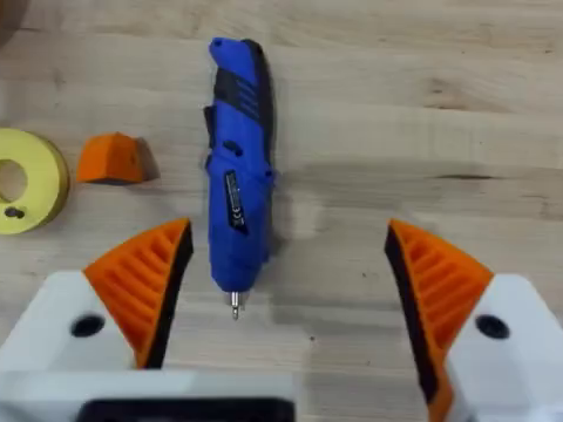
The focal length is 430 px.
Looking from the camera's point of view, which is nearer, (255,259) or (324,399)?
(255,259)

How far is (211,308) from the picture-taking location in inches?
14.89

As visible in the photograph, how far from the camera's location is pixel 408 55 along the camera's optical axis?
37.5 cm

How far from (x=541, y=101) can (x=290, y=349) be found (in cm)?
31.3

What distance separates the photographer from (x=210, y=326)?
0.379 m

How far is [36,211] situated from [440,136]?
352 millimetres

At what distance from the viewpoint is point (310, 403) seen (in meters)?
0.383

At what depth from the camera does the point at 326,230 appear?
0.378m

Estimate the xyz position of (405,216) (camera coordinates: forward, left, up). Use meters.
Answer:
(0.378, -0.109, -0.005)

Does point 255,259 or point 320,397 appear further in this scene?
point 320,397

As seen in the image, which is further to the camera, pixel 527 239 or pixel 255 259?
pixel 527 239

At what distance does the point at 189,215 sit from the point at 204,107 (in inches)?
3.72

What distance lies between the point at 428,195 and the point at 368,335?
0.135m

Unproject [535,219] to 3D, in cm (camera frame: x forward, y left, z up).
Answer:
(38.1, -22.5, -0.8)

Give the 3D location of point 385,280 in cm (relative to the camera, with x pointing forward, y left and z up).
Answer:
(37.9, -9.1, -6.1)

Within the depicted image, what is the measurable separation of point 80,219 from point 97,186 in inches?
1.29

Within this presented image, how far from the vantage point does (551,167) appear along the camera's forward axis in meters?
0.380

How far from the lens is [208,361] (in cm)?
38.0

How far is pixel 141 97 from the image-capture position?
37.2 centimetres

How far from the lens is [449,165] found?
0.379m

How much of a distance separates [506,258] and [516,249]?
0.041ft
